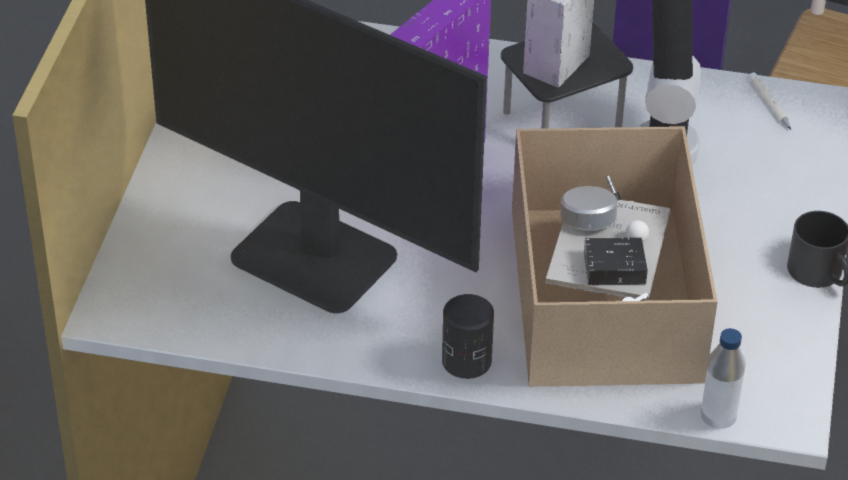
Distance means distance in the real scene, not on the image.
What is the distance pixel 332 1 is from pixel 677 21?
7.072ft

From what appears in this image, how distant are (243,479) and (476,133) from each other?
150.0 centimetres

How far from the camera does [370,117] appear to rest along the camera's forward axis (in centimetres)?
315.9

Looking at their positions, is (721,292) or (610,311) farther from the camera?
(721,292)

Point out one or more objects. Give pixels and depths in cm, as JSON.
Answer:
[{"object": "bottle", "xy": [724, 381], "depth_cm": 312.9}, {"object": "can", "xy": [588, 208], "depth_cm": 330.9}]

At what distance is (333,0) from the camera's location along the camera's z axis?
215.07 inches

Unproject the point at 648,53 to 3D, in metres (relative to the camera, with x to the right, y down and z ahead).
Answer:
(0.471, -0.391, 4.657)

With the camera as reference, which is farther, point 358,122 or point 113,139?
point 113,139

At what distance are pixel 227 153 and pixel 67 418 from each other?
0.479 metres

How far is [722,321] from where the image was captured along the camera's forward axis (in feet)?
11.003

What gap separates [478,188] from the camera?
3.118 m

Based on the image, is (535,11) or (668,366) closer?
(668,366)

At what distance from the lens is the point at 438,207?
3191 mm

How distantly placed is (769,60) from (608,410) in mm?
2272

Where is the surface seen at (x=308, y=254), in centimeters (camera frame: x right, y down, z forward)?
(-17.8, 2.2, 343.3)

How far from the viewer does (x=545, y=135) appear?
134.40 inches

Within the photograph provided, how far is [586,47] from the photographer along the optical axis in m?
3.580

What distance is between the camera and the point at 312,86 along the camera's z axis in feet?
10.471
